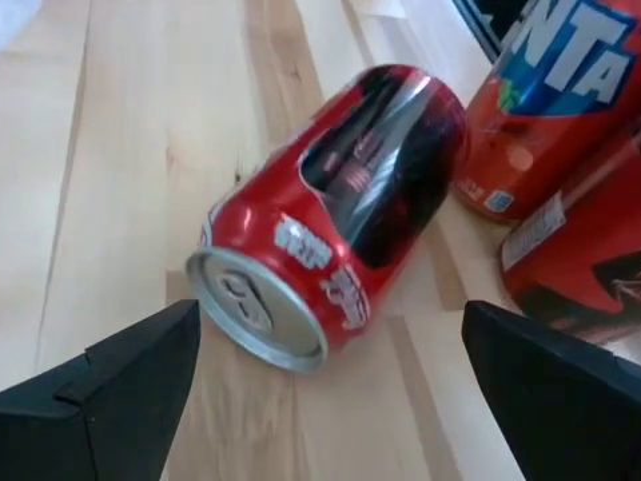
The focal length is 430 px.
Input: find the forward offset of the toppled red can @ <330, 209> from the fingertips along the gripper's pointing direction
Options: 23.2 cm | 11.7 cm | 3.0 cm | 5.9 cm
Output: 3.0 cm
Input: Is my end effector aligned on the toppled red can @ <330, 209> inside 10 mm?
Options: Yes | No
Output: No
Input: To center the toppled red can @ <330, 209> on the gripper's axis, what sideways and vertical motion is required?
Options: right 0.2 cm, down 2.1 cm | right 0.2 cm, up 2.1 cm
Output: right 0.2 cm, up 2.1 cm
